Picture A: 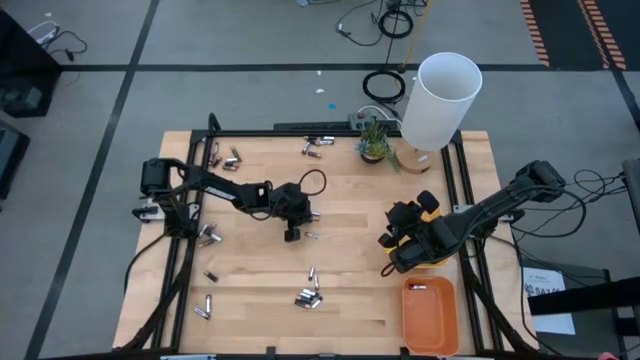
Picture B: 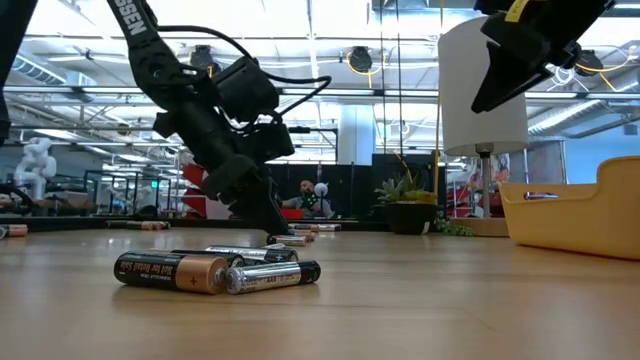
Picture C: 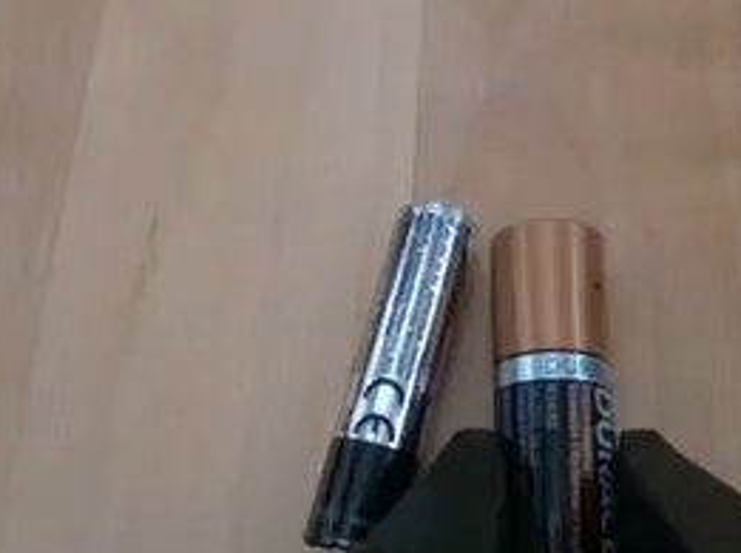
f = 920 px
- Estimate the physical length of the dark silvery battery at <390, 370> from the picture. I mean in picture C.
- 3.9 cm.
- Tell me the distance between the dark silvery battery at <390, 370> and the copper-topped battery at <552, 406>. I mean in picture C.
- 1.8 cm.
